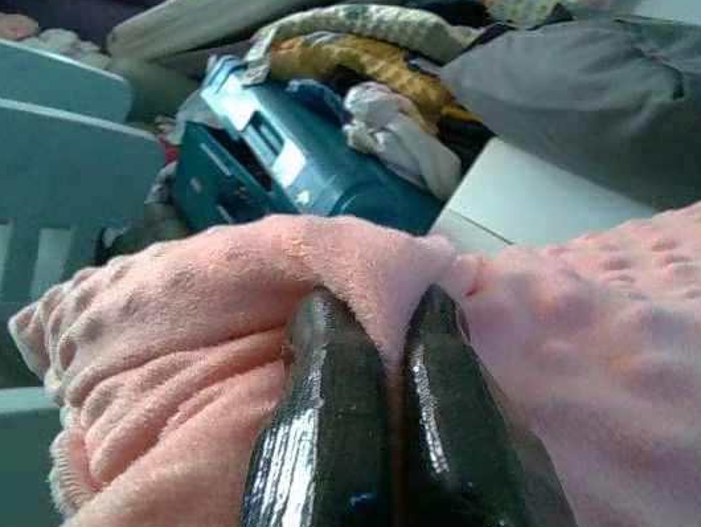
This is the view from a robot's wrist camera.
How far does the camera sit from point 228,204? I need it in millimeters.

832 mm.

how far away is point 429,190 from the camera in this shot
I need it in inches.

31 in.

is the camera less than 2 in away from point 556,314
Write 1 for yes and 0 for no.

0

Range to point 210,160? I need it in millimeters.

875 mm.

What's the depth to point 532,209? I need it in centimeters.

58 cm.

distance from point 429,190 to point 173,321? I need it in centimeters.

70 cm.

